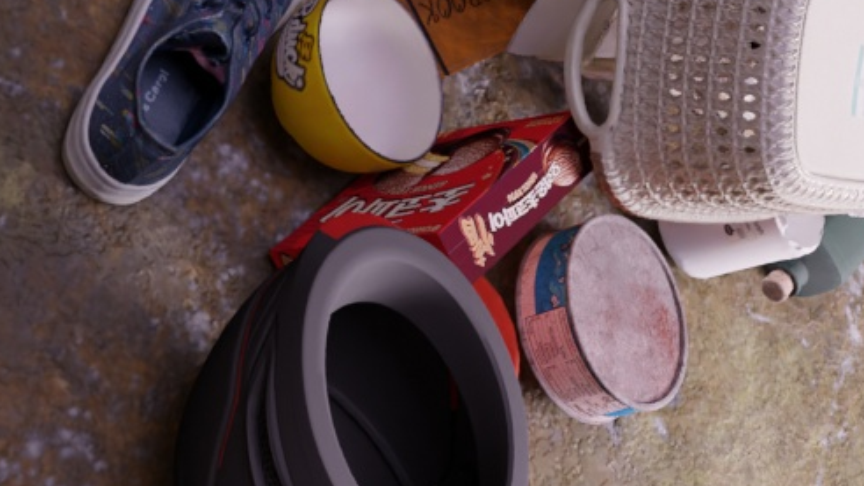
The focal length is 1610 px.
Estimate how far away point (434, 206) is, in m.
0.93
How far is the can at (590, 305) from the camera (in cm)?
105.3
